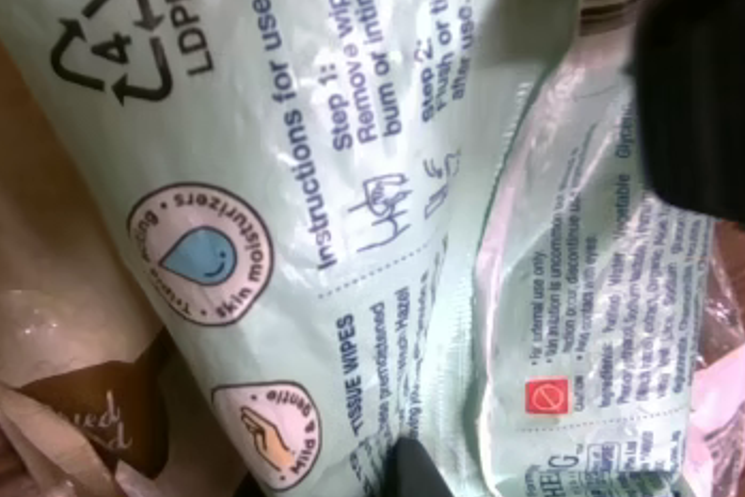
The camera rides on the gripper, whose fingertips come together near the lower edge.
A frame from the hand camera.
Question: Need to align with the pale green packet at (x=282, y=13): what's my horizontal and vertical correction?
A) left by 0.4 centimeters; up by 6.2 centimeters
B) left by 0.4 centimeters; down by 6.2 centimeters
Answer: A

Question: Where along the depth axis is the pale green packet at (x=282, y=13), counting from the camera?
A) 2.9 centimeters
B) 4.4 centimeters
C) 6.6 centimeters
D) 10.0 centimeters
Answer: C

